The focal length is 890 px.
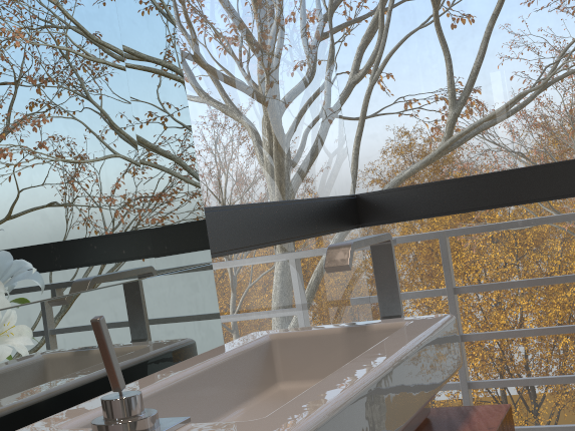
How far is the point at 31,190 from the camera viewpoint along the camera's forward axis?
3.53 ft

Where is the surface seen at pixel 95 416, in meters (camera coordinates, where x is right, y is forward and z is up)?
(-0.21, 0.97, -0.22)

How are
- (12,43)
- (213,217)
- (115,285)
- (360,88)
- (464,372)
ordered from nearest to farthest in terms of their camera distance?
1. (12,43)
2. (115,285)
3. (213,217)
4. (360,88)
5. (464,372)

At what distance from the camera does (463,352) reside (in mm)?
6748

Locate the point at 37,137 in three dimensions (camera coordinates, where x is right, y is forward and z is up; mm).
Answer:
(-314, 1103, 98)

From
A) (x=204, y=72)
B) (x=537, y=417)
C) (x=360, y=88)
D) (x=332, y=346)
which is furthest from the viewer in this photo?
(x=537, y=417)

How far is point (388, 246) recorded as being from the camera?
159 centimetres

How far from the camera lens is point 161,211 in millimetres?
1407

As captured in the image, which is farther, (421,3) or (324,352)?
(421,3)

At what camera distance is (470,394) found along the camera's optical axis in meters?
6.71

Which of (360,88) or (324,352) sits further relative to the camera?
(360,88)

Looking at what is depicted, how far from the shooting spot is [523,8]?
176 inches

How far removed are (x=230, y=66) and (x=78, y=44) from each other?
2.67 meters

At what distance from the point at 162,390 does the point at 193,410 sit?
8 cm

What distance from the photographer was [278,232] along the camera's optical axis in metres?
1.91

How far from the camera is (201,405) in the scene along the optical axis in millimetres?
1193

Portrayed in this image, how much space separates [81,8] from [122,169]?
0.23 m

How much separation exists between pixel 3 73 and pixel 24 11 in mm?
106

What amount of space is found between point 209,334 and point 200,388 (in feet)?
1.00

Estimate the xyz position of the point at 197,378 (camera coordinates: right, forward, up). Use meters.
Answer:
(-0.12, 1.19, -0.22)

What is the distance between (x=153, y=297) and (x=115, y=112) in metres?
0.28

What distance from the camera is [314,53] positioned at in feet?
47.4

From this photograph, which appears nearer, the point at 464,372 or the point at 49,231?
the point at 49,231
